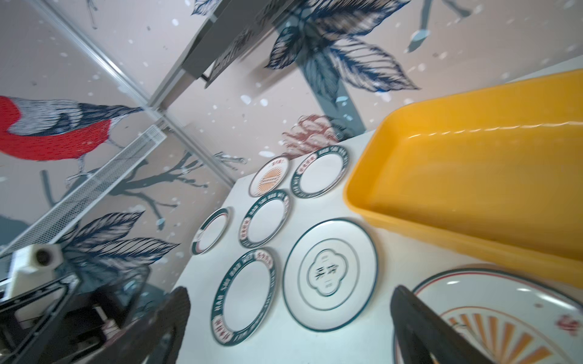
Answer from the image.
Query: What's the sideways correction so the jaws line up with the yellow plastic bin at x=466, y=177? Reply in plain English.
Result: Roughly 26.9 centimetres to the right for the yellow plastic bin.
Query: The lettered-rim plate at x=227, y=338 left of the gripper?
Result: yes
Query: In the direction the gripper is pointing, how far off is the lettered-rim plate at x=227, y=338? Reply in plain English.
Result: Something like 16.1 centimetres.
Query: In gripper-forward terms, how far away is the yellow plastic bin from the tips? Reply in plain English.
Result: 21.2 centimetres along the approach axis.
